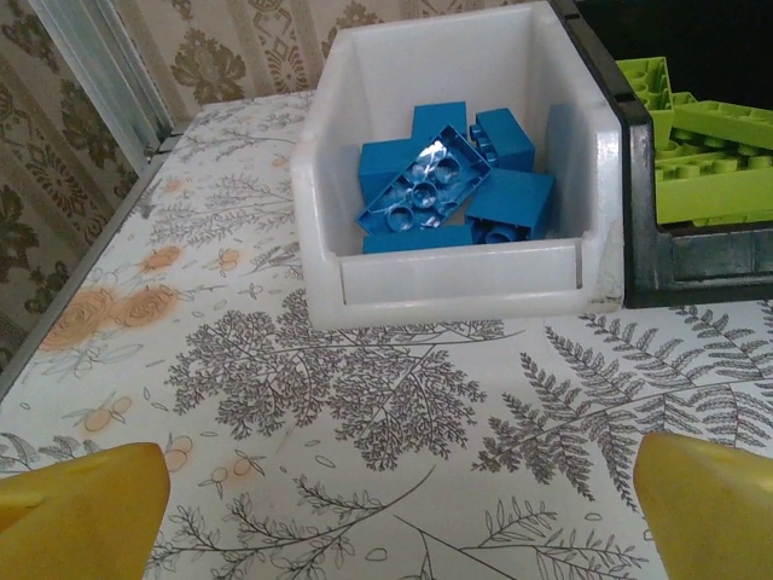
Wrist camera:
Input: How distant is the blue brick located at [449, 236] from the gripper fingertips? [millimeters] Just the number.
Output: 127
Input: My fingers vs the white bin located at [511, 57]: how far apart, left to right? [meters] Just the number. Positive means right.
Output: +0.067
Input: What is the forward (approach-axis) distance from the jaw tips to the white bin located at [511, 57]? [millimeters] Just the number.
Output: 231
